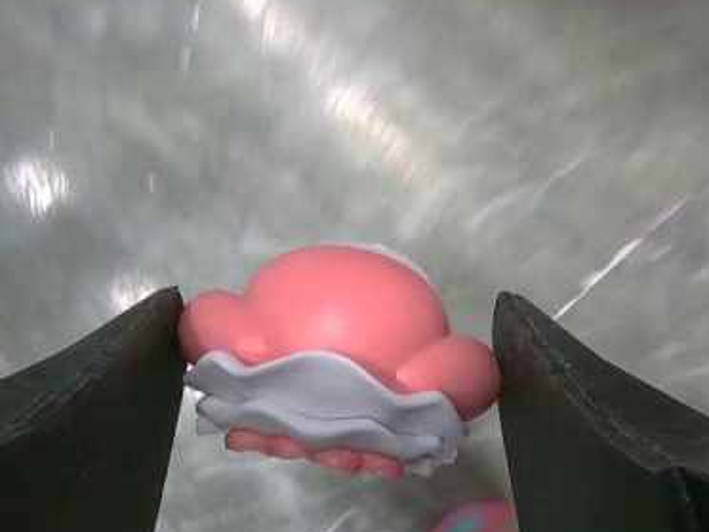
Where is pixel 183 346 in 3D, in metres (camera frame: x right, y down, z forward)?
(-0.031, 0.014, 0.137)

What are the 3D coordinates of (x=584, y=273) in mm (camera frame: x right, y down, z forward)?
(76, 2, 248)

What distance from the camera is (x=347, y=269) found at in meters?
0.133

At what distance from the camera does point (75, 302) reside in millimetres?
254

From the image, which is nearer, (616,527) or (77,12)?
(616,527)

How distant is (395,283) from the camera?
0.435ft

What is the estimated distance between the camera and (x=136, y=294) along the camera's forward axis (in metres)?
0.254

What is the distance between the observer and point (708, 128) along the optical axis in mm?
250

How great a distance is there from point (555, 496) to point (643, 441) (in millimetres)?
26

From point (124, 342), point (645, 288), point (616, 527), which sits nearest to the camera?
point (616, 527)

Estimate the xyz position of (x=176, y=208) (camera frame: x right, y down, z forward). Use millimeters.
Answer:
(-61, -20, 255)

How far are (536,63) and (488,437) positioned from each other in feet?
0.416

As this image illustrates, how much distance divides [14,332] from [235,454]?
3.36 inches

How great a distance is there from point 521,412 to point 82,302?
178 millimetres

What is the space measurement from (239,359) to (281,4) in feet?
0.550

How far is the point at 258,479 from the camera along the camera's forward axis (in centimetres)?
24.9

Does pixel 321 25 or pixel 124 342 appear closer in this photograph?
pixel 124 342

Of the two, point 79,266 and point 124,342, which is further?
point 79,266

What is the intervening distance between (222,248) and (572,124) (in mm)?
126

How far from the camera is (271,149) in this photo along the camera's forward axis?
0.255 m

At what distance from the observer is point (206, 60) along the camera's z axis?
0.257 metres

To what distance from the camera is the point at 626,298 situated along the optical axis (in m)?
0.247

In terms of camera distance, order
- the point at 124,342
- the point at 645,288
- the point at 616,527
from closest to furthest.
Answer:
the point at 616,527 < the point at 124,342 < the point at 645,288
